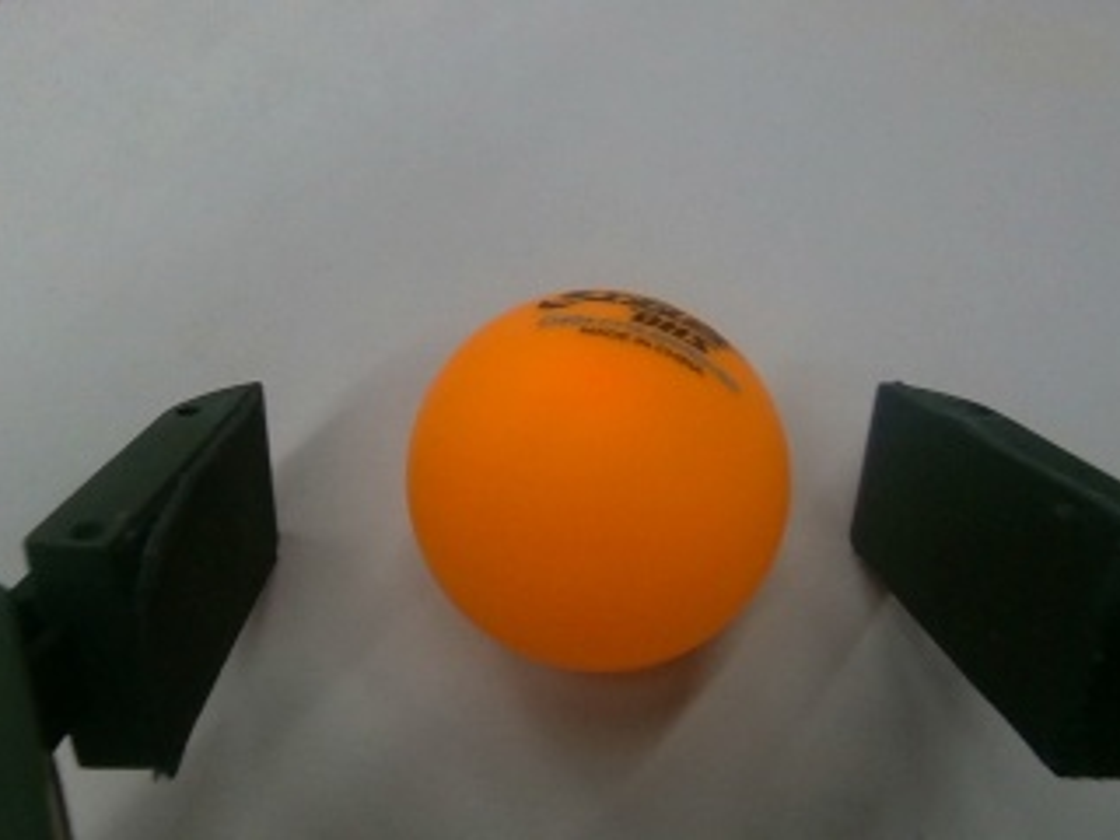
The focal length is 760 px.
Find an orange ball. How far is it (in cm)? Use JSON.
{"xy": [603, 463], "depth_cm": 6.9}
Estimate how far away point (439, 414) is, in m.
0.08
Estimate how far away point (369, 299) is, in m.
0.12
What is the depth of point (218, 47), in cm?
14.8
